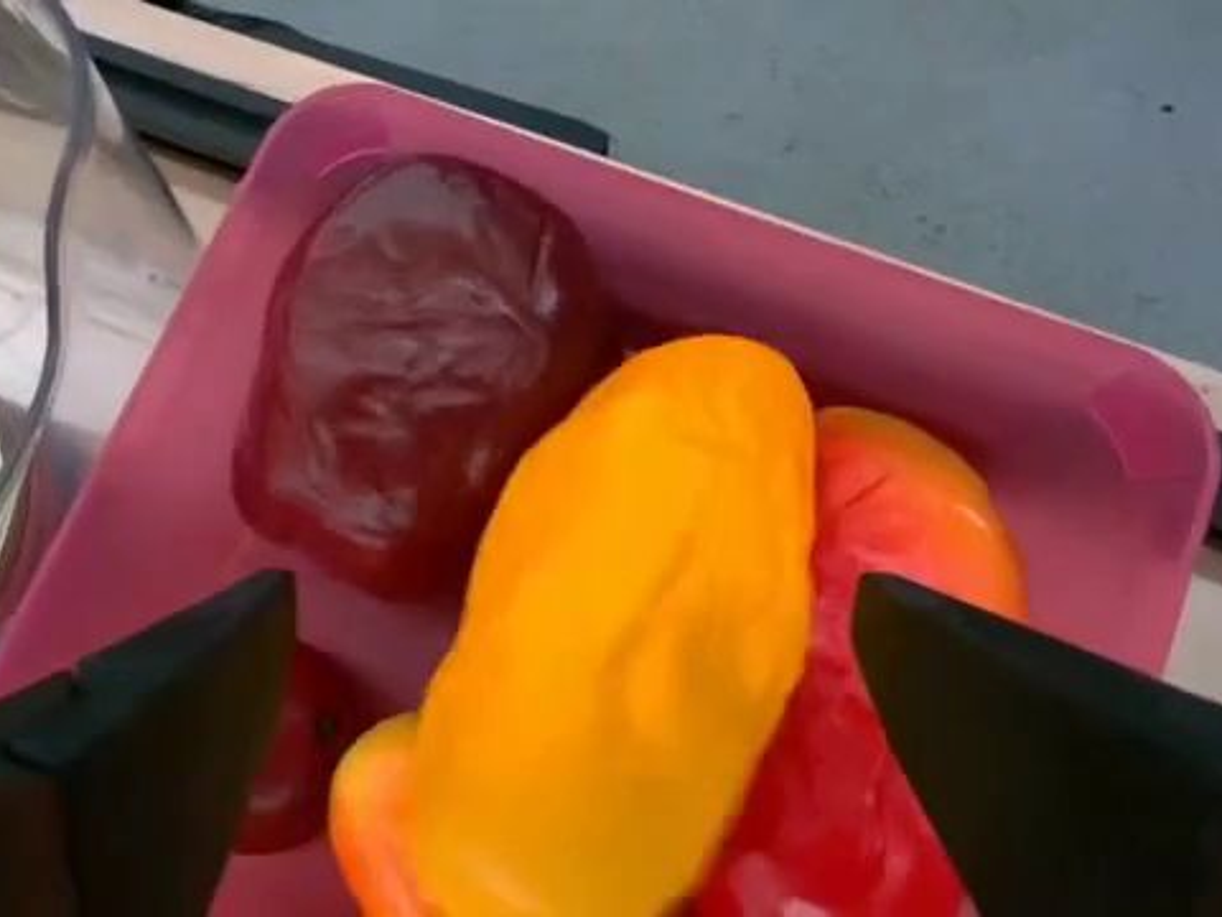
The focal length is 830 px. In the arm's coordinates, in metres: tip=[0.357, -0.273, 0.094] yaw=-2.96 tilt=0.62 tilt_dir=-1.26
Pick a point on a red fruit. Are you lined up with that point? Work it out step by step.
Red fruit: at (841, 745)
Where the gripper would land if lowered vertically: (579, 610)
Gap right in the picture ≈ 0.046 m
Gap up in the picture ≈ -0.022 m
Picture right, in the arm's axes = (cos(yaw), sin(yaw)) = (cos(-2.96), sin(-2.96)) = (-0.984, -0.181)
Picture up, in the arm's axes = (-sin(yaw), cos(yaw)) = (0.181, -0.984)
Move = gap right · picture right + gap up · picture up = 0.046 · (-0.984, -0.181) + (-0.022) · (0.181, -0.984) = (-0.049, 0.013) m
Goal = tip + move = (0.357, -0.273) + (-0.049, 0.013) = (0.308, -0.260) m
Length of the move = √((-0.049)² + 0.013²) = 0.051 m
Lined up (within 0.02 m)? 0.051 ≥ 0.02, so no
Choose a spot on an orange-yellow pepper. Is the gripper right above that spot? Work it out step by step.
Orange-yellow pepper: at (640, 612)
Where the gripper would land if lowered vertically: (579, 610)
Gap right in the picture ≈ 0.009 m
Gap up in the picture ≈ -0.001 m
Picture right, in the arm's axes = (cos(yaw), sin(yaw)) = (cos(-2.96), sin(-2.96)) = (-0.984, -0.181)
Picture up, in the arm's axes = (-sin(yaw), cos(yaw)) = (0.181, -0.984)
Move = gap right · picture right + gap up · picture up = 0.009 · (-0.984, -0.181) + (-0.001) · (0.181, -0.984) = (-0.009, -0.001) m
Goal = tip + move = (0.357, -0.273) + (-0.009, -0.001) = (0.348, -0.274) m
Length of the move = √((-0.009)² + (-0.001)²) = 0.009 m
Lined up (within 0.02 m)? 0.009 < 0.02, so yes
